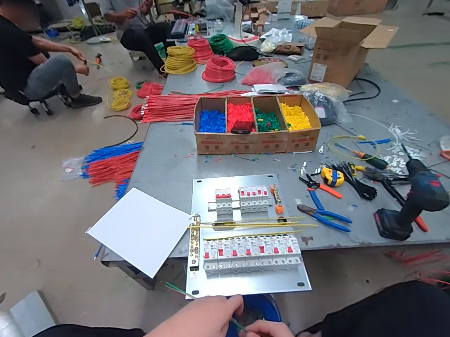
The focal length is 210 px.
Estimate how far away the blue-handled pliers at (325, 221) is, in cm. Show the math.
Edges: (297, 204), (350, 223)
True size across the view ~ 19.3 cm
Apparent size = sqrt((350 - 297)**2 + (223 - 204)**2) = 56 px
Depth = focal length * true size / apparent size = 210 * 19.3 / 56 = 72.4 cm
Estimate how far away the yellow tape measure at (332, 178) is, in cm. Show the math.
Edges: (321, 176), (344, 176)
True size across the view ~ 8.8 cm
Apparent size = 344 - 321 = 23 px
Depth = focal length * true size / apparent size = 210 * 8.8 / 23 = 80.3 cm
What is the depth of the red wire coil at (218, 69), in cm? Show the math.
Edges: (201, 74), (235, 74)
True size across the view ~ 24.6 cm
Apparent size = 235 - 201 = 34 px
Depth = focal length * true size / apparent size = 210 * 24.6 / 34 = 151.9 cm
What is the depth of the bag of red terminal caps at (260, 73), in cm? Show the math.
Edges: (243, 78), (284, 74)
True size across the view ~ 28.4 cm
Apparent size = sqrt((284 - 243)**2 + (78 - 74)**2) = 41 px
Depth = focal length * true size / apparent size = 210 * 28.4 / 41 = 145.5 cm
